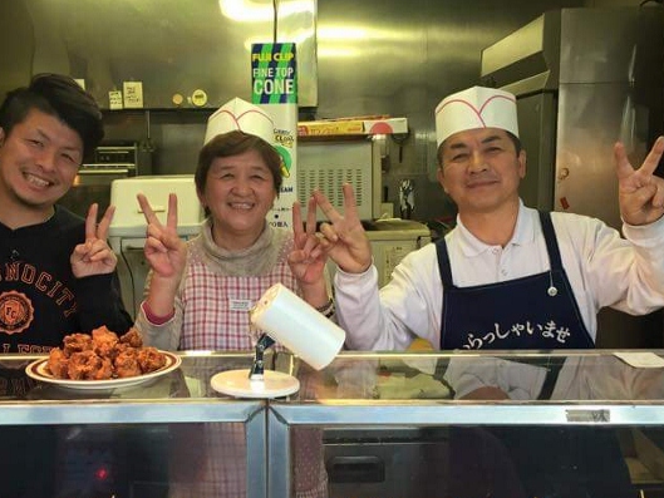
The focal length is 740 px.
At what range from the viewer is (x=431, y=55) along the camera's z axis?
6390 mm

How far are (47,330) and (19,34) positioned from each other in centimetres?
428

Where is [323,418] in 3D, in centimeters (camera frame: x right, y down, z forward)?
(-1, 28, 122)

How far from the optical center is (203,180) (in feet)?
7.48

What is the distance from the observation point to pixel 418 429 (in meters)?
1.59

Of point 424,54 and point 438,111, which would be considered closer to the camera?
point 438,111

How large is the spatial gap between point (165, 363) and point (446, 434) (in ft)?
2.01

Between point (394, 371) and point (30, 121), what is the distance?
4.08ft

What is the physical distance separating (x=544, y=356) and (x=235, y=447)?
0.67m

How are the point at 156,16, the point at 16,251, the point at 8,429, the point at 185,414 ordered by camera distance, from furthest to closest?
the point at 156,16, the point at 16,251, the point at 8,429, the point at 185,414

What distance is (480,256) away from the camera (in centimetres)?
217

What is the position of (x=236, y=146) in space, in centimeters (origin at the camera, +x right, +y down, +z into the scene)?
(-28, -30, 221)

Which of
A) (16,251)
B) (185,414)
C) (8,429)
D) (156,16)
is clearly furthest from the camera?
(156,16)

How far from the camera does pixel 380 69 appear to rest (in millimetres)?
6378

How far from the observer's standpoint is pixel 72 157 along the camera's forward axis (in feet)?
6.76

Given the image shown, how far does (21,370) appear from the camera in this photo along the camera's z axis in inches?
56.4

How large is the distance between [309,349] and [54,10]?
507 cm

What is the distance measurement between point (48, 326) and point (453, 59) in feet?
16.8

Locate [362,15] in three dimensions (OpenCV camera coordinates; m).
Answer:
(0.25, -1.94, 6.32)

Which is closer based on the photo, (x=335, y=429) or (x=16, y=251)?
(x=335, y=429)

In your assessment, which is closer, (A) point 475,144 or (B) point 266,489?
(B) point 266,489

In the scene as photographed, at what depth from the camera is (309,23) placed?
567 cm

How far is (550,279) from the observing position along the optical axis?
2.13 metres
